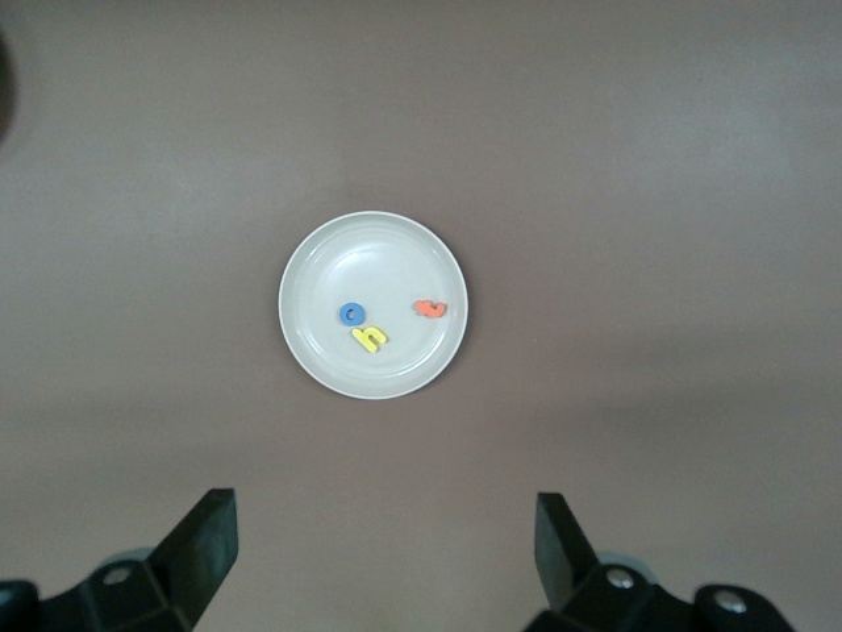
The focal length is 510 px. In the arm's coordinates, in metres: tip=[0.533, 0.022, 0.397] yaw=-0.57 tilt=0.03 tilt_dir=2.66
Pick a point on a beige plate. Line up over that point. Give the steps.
Beige plate: pixel (375, 250)
Spot straight below the gripper: (422, 330)
Offset right in the image ≈ -0.050 m
Offset up in the image ≈ 0.086 m
Image right, in the arm's axes = (cos(yaw), sin(yaw)) = (cos(-0.57), sin(-0.57)) = (0.842, -0.540)
Image up, in the arm's axes = (-sin(yaw), cos(yaw)) = (0.540, 0.842)
Move = offset right × image right + offset up × image up = -0.050 × (0.842, -0.540) + 0.086 × (0.540, 0.842) = (0.004, 0.099) m
New position = tip + move = (0.533, 0.022) + (0.004, 0.099) = (0.537, 0.121) m
Distance to move = √(0.004² + 0.099²) = 0.099 m
Lined up before the move (within 0.02 m)? 0.099 ≥ 0.02, so no
